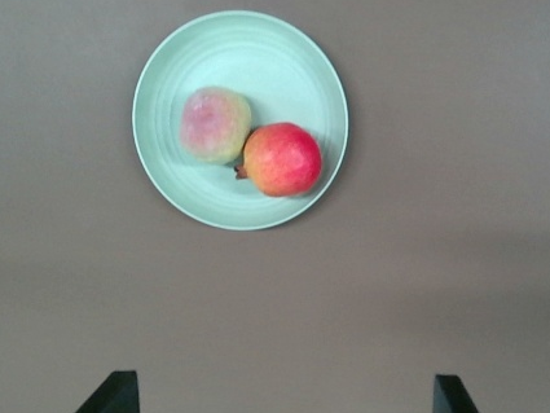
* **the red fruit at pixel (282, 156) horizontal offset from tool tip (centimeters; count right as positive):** -2.6
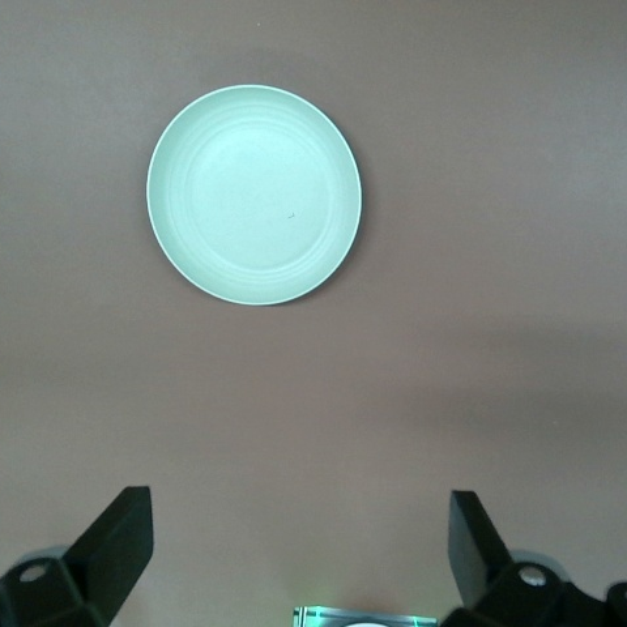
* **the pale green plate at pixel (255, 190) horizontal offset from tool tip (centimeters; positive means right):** -7.6
